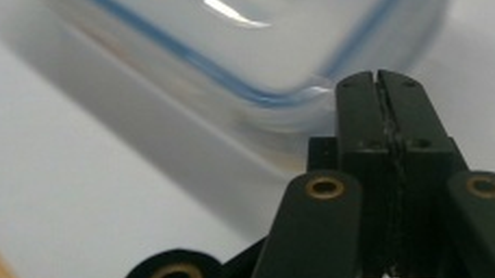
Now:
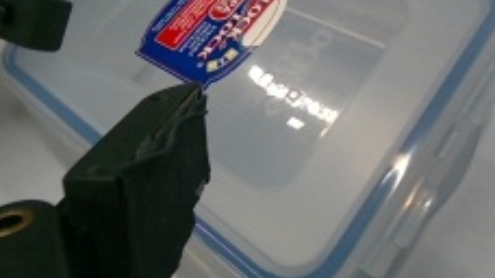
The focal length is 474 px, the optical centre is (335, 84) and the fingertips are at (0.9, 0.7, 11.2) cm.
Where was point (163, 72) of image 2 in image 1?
out of view
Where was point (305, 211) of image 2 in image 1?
[291, 46]
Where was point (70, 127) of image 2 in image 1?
out of view
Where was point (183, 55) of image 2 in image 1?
out of view
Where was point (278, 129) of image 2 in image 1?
out of view
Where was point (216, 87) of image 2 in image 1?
out of view
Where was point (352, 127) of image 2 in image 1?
out of view
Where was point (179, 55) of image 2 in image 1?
out of view
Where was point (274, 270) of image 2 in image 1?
[262, 89]
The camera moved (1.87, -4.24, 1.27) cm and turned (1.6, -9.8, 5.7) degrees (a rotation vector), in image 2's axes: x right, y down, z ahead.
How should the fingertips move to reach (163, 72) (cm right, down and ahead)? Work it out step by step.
Match in image 1: out of view, so can't triangulate
Depth by eye ≈ 17.0 cm
Right of the camera = (x - centre x) × depth / focal length = (163 - 335) × 17.0 / 474 = -6.2 cm
Down from the camera = (y - centre y) × depth / focal length = (72 - 84) × 17.0 / 474 = -0.4 cm
From the fingertips = (right, down, depth) - fingertips = (-6.2, -0.4, 17.0) - (0.9, 0.7, 11.2) = (-7.1, -1.1, 5.8) cm
Between the fingers? no
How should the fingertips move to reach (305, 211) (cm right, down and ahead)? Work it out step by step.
Match in image 1: (291, 46)
Lens distortion: small
Corrected for the turn = (291, 46) rotated by (-1.6, 9.8, -5.7) degrees = (369, 60)
Disparity in y = 60 - 211 = -151 px
Pixels from centre = 60 - 84 = -24 px
Depth = (focal length × move down - pixels from centre × move ahead) / disparity = (474 × (-4.24) - (-24) × 1.27) / (-151) = (-2009.76 - (-30.48)) / (-151) = -1979.28 / (-151) = 13.1 cm
Right of the camera = (x - centre x) × depth / focal length = (305 - 335) × 13.1 / 474 = -0.8 cm
Down from the camera = (y - centre y) × depth / focal length = (211 - 84) × 13.1 / 474 = 3.5 cm
From the fingertips = (right, down, depth) - fingertips = (-0.8, 3.5, 13.1) - (0.9, 0.7, 11.2) = (-1.7, 2.8, 1.9) cm
Between the fingers? no
